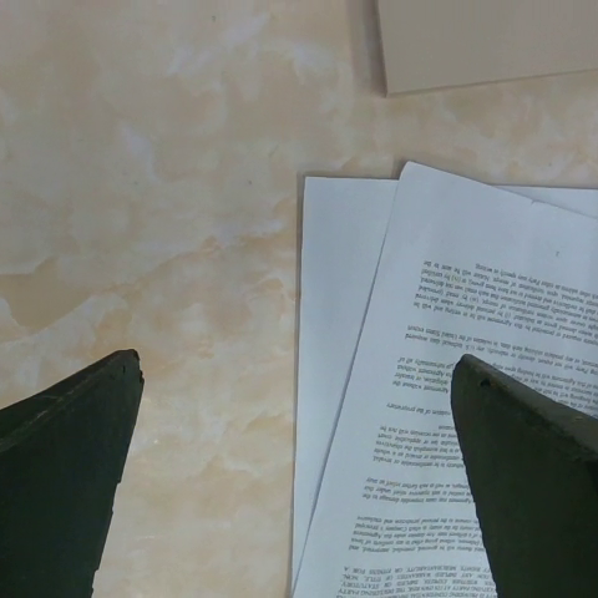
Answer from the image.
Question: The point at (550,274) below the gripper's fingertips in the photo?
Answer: no

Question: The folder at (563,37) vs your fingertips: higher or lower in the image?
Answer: higher

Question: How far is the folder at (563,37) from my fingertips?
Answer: roughly 24.7 cm

